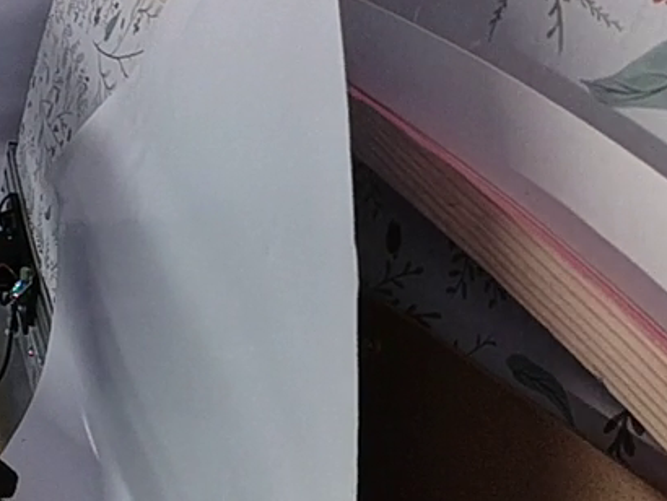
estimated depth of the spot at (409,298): 16.0 centimetres
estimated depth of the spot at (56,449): 29.9 centimetres
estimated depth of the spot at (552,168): 12.0 centimetres
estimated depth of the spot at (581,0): 12.1 centimetres
